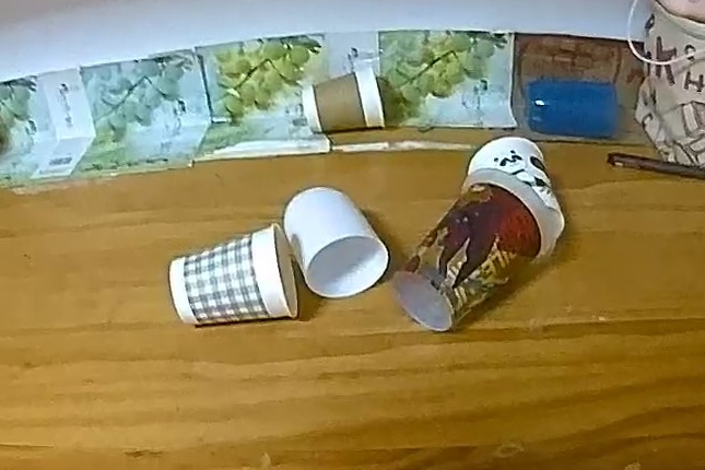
<question>If you crop this photo a little at a time from the bottom edge, which of the plain white cup at column 331, row 243 or the brown cup at column 344, row 100 gets cut off first?</question>
<answer>the plain white cup</answer>
<question>Scanning upward from the bottom edge of the image, which of the brown cup at column 344, row 100 or the plain white cup at column 331, row 243 do you hit first?</question>
<answer>the plain white cup</answer>
<question>A lid slides in horizontally and hides the tall printed cup at column 474, row 246 only after hiding the brown cup at column 344, row 100. From which side of the image does it enter: left or right?</question>
<answer>left</answer>
<question>If the brown cup at column 344, row 100 is ranked as more distant from the camera than the checked cup at column 231, row 275, is that ranking wrong or correct?</question>
<answer>correct</answer>
